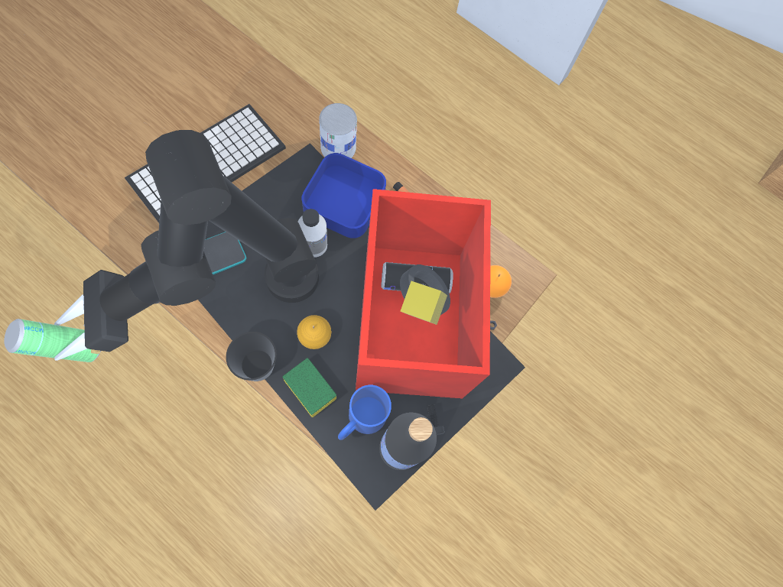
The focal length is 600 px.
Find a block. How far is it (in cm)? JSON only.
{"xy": [423, 303], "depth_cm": 97.8}
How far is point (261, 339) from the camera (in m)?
1.067
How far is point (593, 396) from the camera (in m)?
2.069
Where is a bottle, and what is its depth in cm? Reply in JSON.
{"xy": [407, 441], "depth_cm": 84.7}
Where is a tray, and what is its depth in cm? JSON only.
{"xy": [343, 193], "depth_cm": 123.6}
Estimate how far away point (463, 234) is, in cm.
111.7
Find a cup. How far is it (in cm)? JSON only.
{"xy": [251, 356], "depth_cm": 110.8}
